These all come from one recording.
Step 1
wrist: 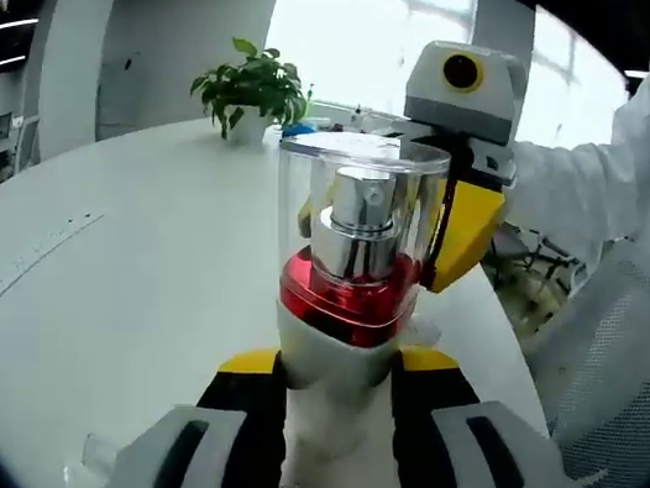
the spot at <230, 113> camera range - 69cm
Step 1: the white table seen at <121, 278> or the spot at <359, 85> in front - the white table seen at <121, 278>
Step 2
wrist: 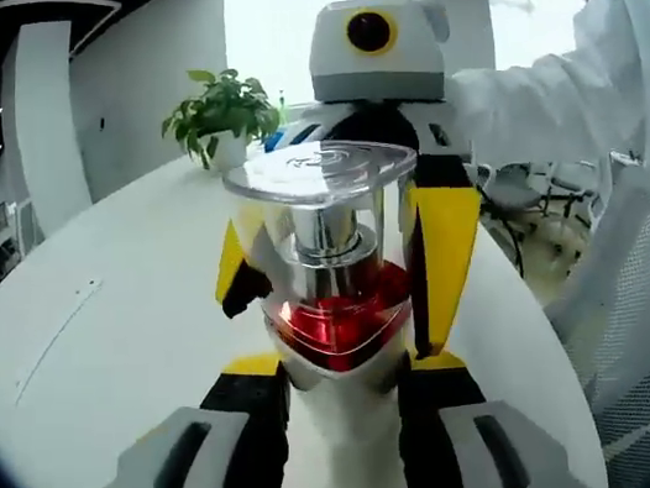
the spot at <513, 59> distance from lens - 151cm
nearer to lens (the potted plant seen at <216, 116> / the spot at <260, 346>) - the spot at <260, 346>
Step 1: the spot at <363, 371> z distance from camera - 8cm
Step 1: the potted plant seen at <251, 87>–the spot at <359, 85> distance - 171cm
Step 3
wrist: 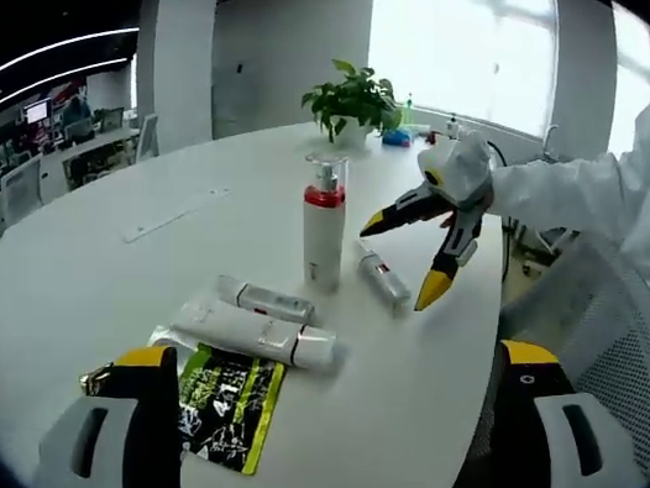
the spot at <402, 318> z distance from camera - 30cm
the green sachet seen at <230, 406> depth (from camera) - 19cm
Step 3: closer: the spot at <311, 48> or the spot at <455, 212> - the spot at <455, 212>
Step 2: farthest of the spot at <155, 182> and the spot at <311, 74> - the spot at <155, 182>
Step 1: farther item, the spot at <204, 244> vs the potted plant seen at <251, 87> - the potted plant seen at <251, 87>
